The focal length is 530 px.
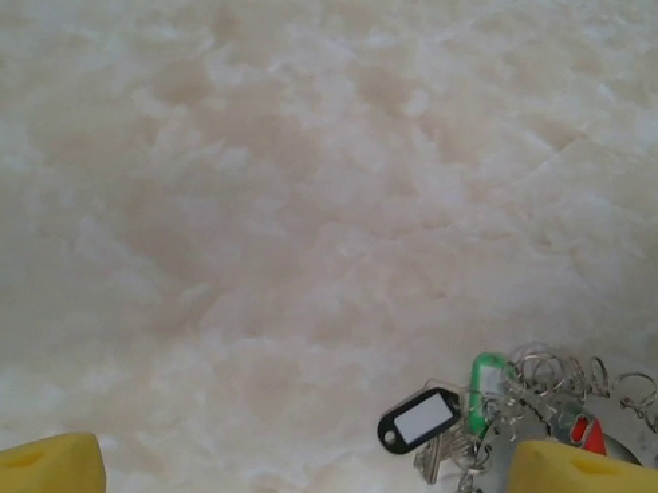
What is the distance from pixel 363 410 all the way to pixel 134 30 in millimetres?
272

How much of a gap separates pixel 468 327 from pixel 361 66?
0.19m

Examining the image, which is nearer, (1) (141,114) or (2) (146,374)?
(2) (146,374)

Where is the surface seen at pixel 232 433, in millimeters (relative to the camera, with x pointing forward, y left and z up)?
(255, 48, -93)

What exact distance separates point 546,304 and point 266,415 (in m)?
0.18

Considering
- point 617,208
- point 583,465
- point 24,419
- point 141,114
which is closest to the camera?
point 583,465

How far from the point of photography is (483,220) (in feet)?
1.11

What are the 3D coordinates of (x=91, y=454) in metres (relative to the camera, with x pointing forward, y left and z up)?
(0.088, 0.041, -0.036)

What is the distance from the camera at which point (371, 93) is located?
0.36 m

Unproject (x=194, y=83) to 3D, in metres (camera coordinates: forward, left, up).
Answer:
(0.329, 0.084, 0.101)

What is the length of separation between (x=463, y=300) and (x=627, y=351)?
0.359 feet

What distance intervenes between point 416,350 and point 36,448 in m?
0.23

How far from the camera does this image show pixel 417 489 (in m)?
0.27

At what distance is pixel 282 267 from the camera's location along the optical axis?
29.5 centimetres

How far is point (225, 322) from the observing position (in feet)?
0.90

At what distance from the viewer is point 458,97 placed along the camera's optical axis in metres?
0.38

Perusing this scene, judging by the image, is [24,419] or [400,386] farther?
[400,386]

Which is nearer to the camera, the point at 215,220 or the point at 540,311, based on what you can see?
the point at 215,220

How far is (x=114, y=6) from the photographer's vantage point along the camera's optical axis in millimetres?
339

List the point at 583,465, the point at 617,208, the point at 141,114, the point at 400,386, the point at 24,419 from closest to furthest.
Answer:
the point at 583,465, the point at 24,419, the point at 400,386, the point at 141,114, the point at 617,208

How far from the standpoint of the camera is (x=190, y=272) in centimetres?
28.2

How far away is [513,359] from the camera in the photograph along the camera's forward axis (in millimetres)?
306

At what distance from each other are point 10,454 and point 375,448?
0.22 metres
